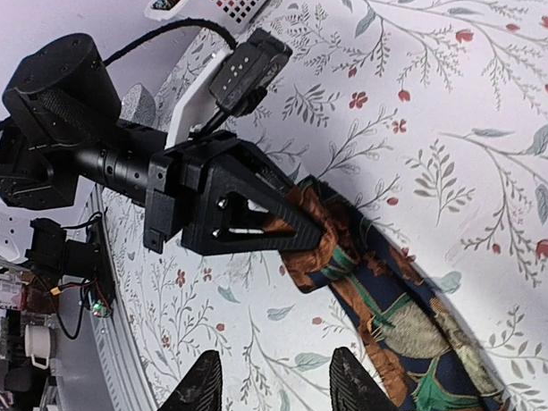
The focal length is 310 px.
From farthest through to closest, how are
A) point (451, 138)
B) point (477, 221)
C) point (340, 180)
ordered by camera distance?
point (340, 180), point (451, 138), point (477, 221)

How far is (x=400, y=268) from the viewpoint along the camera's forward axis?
17.2 cm

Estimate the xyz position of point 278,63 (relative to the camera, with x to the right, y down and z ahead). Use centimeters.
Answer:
(0.3, -8.2, 16.4)

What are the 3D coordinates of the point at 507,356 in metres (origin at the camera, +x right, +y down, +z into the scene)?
(0.129, 0.084, 0.120)

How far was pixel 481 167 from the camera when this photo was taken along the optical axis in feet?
0.517

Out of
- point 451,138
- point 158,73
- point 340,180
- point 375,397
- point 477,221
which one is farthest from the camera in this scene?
point 158,73

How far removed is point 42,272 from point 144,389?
244 mm

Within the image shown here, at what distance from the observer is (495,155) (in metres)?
0.153

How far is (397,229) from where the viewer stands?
0.185 metres

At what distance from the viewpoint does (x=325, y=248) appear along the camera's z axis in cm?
18.4

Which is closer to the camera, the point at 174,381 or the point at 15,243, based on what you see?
the point at 174,381

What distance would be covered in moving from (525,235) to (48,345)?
3.092 ft

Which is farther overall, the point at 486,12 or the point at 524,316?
the point at 486,12

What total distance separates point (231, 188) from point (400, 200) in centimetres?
10.8

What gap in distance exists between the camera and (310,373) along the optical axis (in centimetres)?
19.3

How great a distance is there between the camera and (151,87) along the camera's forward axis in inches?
21.94

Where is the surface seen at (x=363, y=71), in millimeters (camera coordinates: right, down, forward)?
(76, -113, 233)

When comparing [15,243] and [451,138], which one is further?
[15,243]

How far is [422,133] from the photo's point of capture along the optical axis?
189 mm

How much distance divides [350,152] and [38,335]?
2.840ft

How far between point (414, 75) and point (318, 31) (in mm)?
129

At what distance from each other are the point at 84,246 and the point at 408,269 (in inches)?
19.35

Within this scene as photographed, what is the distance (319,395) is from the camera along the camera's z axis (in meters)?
0.184
